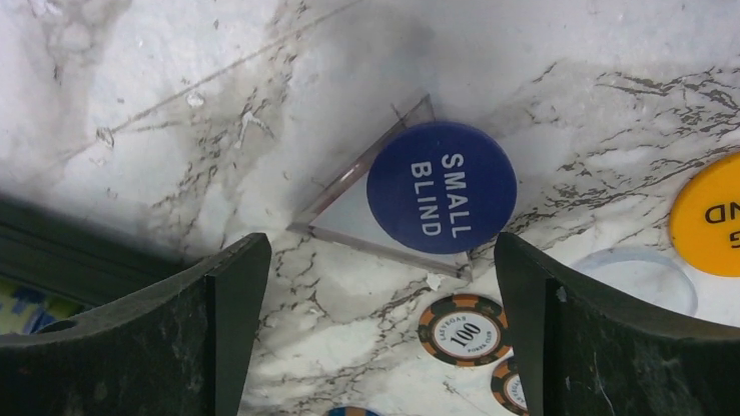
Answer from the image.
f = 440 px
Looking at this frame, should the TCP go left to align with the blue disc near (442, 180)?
no

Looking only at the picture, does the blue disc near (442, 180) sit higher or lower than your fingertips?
higher

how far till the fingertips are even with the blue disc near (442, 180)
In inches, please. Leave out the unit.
0.3

